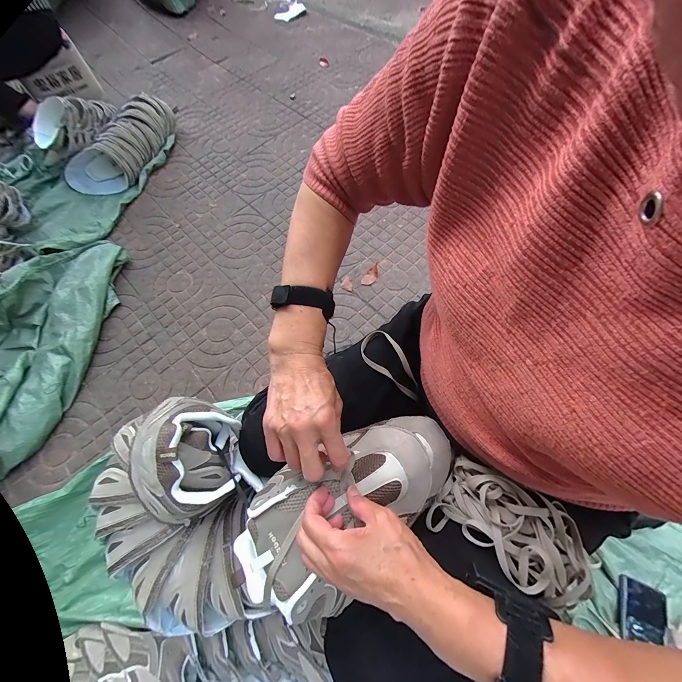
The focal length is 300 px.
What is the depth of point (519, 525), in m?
0.306
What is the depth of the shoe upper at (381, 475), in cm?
34.7
